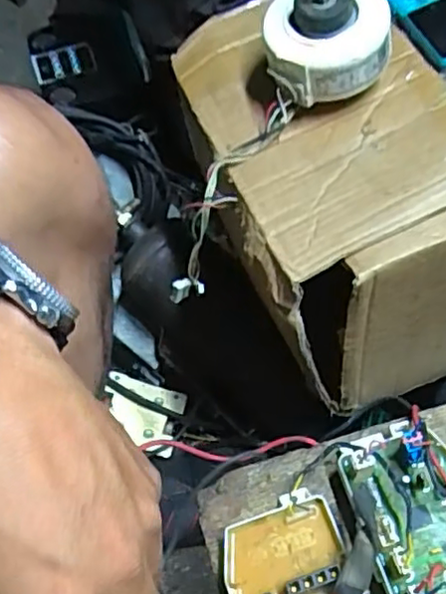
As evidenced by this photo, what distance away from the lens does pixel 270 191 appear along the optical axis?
47.5 cm

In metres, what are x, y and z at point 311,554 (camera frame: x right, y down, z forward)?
(0.052, 0.154, 0.351)

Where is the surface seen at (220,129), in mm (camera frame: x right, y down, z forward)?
(3, -122, 529)

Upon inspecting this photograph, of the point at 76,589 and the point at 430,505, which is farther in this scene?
the point at 430,505

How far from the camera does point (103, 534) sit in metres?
0.224

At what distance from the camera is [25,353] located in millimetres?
235

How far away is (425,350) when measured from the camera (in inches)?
21.22

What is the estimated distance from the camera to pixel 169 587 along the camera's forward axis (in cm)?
66.4

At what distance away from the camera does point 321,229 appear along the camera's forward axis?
0.444m

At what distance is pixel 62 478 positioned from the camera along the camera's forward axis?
223 mm

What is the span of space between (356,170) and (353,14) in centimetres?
10.3

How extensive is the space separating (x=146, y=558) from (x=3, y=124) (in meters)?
0.230

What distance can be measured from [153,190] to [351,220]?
0.407 metres

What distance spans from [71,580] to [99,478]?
0.037 metres

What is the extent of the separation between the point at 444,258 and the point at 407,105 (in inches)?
4.91

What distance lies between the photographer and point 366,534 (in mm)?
322

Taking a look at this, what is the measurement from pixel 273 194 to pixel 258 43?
148mm

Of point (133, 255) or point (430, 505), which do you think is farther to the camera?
point (133, 255)

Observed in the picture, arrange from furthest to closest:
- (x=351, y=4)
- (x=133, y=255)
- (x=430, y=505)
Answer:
1. (x=133, y=255)
2. (x=351, y=4)
3. (x=430, y=505)

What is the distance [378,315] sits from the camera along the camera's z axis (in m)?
0.460

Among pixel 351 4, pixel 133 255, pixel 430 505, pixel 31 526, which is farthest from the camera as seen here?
pixel 133 255

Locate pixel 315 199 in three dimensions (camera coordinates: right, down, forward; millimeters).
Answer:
(67, -64, 458)

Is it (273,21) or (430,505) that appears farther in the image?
(273,21)
